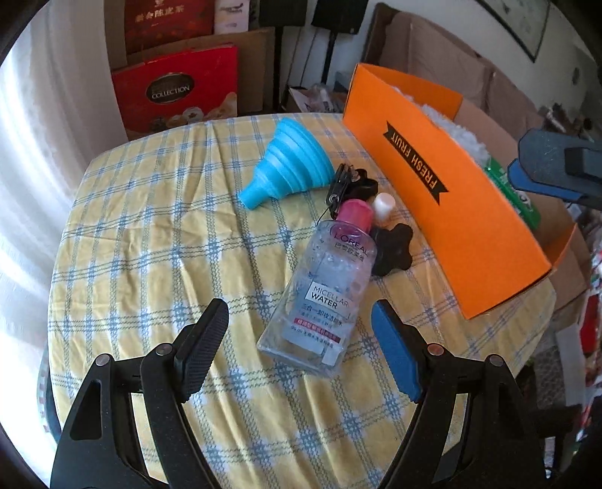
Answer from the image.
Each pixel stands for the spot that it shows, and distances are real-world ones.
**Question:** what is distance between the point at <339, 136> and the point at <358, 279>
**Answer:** I'd say 207 millimetres.

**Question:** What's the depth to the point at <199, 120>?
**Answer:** It's about 486 millimetres away.

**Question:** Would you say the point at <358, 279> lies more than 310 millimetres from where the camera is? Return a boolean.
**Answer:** False

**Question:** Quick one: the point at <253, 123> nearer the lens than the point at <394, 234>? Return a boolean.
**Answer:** False

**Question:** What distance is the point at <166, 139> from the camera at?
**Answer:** The depth is 229 millimetres.

